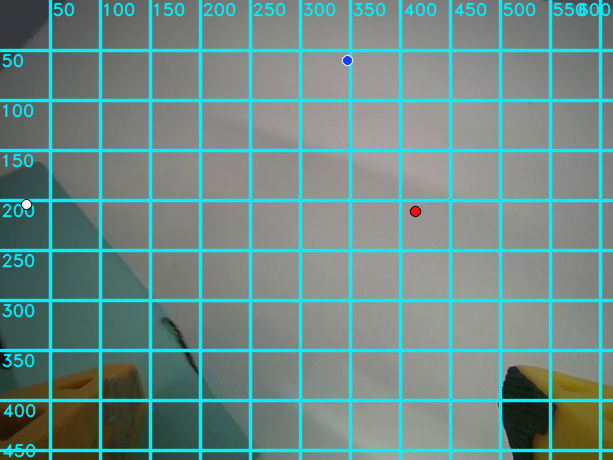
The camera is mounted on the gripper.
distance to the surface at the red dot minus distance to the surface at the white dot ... 13.7 centimeters
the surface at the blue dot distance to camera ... 37.6 centimeters
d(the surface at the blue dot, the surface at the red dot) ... 16.8 centimeters
